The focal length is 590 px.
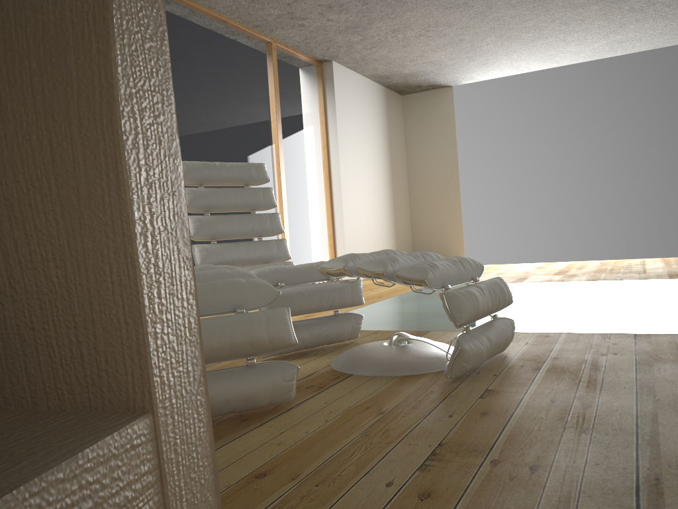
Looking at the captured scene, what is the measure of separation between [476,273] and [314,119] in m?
4.29

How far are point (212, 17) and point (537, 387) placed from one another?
417 centimetres

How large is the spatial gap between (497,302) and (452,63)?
5.29 m

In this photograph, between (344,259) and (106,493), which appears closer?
(106,493)

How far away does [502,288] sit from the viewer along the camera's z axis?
224 centimetres

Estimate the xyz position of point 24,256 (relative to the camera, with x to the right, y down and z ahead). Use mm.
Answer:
(-134, 8, 251)

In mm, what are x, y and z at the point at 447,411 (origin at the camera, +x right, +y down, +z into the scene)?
(302, 486, 1637)

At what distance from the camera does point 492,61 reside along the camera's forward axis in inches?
274

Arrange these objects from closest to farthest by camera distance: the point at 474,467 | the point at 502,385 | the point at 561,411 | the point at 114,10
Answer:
the point at 114,10
the point at 474,467
the point at 561,411
the point at 502,385

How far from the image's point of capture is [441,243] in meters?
8.13

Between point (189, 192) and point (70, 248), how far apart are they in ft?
9.45

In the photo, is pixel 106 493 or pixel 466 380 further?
pixel 466 380

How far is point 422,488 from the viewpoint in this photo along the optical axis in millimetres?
1158

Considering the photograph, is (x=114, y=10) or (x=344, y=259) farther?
(x=344, y=259)

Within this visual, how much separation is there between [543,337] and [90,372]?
2.58m

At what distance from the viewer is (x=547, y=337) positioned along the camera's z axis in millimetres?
2604

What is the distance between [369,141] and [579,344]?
5113 mm

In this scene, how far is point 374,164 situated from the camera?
7.30 meters

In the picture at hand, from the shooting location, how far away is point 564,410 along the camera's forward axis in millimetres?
1573

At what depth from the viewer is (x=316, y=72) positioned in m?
6.42

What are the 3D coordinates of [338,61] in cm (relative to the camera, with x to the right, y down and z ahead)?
(-1, -194, 653)

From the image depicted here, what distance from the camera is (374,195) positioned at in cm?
724

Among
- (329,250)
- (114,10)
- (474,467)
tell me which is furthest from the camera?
(329,250)
